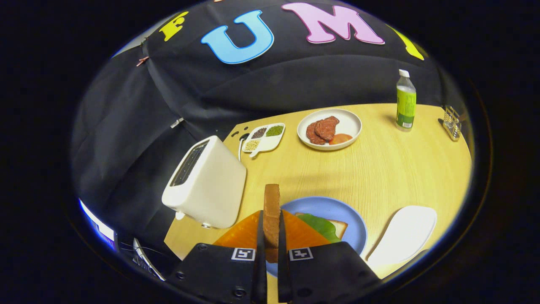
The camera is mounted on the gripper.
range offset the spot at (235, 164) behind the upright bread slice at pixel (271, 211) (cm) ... 23.7
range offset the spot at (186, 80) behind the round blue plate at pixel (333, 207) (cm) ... 34.6
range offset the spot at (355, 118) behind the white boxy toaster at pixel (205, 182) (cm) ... 12.7
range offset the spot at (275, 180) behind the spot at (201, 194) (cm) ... 12.7
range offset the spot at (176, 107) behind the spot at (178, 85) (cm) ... 10.7
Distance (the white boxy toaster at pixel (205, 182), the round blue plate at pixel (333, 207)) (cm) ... 24.7
